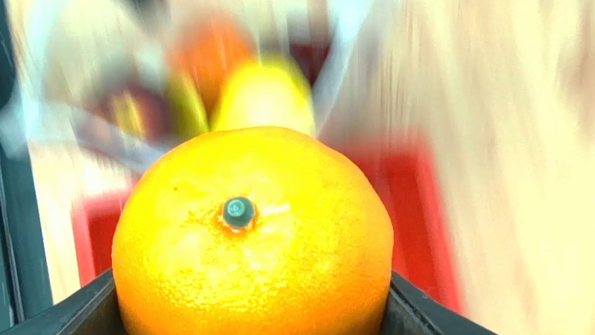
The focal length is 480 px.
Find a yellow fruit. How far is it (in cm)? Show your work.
Location: (266, 89)
Edges: (222, 92), (311, 97)
Span in pixels = √((311 − 222)² + (97 − 92)²) = 89 px
True span ≈ 5.9 cm
Distance = focal length × true span / span in pixels = 480 × 5.9 / 89 = 31.8 cm
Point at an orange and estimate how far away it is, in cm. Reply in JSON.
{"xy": [253, 242], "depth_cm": 10.1}
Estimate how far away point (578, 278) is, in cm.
45.1
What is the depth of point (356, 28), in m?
0.47
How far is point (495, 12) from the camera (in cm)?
47.3
